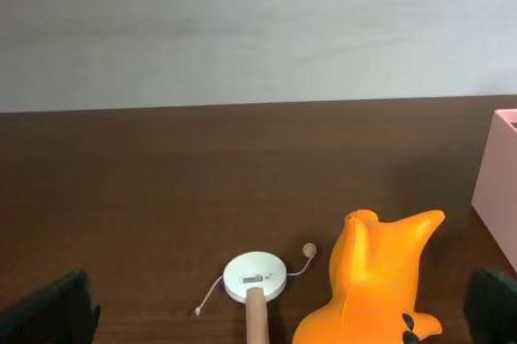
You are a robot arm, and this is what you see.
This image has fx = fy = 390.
Operator: If your gaze crosses the photo side to side and lands on the wooden handle @ 257,335 later than the orange toy @ 364,331, which edge is it heading toward, right or left? Return JSON.
Robot: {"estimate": "left"}
Operator: If I rotate the picture 90 degrees clockwise, is the gripper above or below the orange toy @ 364,331? Return JSON.
Robot: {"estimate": "above"}
